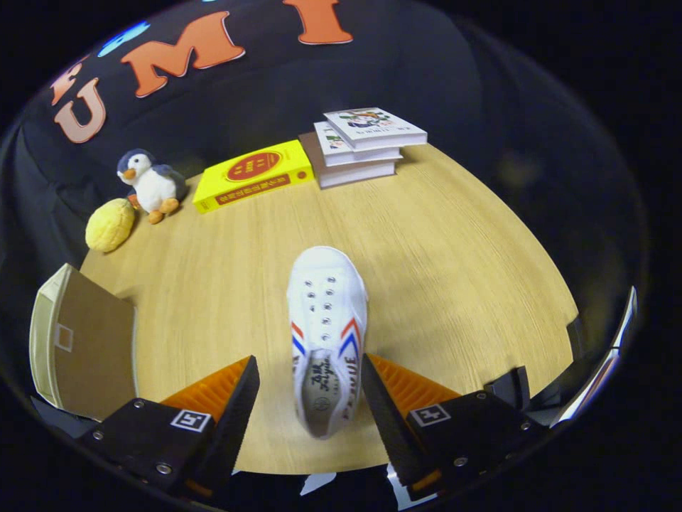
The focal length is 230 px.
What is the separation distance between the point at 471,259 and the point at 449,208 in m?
0.12

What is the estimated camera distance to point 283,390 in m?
0.21

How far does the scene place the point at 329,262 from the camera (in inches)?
10.54

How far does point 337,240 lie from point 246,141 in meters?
0.56

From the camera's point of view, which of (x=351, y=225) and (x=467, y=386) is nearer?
(x=467, y=386)

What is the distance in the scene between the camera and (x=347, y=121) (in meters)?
0.46

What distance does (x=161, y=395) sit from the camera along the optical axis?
0.20 m

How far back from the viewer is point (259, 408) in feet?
0.66

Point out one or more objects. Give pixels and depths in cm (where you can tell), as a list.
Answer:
- light wooden round table (447, 270): 29.6 cm
- yellow hardcover book (253, 175): 44.1 cm
- yellow bumpy plush bun (109, 225): 36.3 cm
- small grey-and-white penguin plush toy (152, 183): 40.0 cm
- beige fabric storage box (81, 342)

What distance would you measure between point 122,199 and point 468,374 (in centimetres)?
87.2

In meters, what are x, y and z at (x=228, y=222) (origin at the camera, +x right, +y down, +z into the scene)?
(-0.215, -0.076, 0.410)

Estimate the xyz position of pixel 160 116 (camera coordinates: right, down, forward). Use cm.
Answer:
(-54.3, -53.2, 43.8)

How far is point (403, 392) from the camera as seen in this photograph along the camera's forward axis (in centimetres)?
9.4

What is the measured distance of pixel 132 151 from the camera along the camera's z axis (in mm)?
338

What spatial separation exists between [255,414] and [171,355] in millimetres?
163

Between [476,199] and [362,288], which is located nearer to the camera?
[362,288]

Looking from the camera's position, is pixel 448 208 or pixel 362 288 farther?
pixel 448 208

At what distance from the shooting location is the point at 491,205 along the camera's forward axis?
1.211ft
